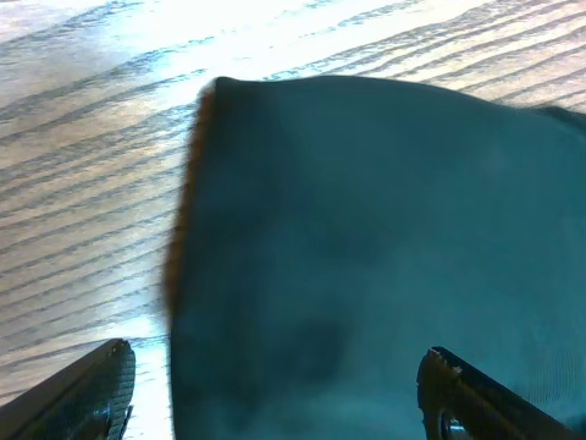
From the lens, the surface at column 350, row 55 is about 16.6 centimetres away.
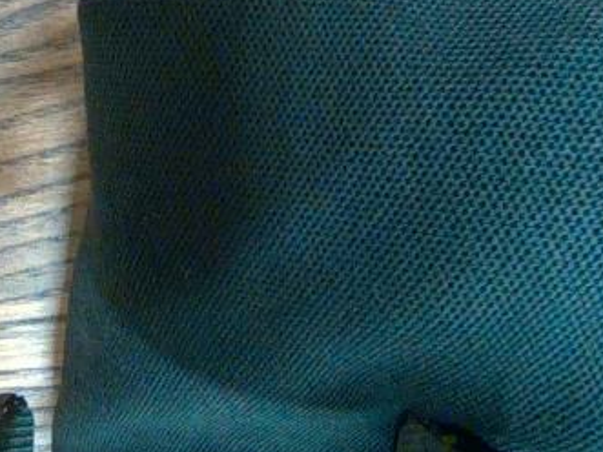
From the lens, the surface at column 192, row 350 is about 8.9 centimetres away.
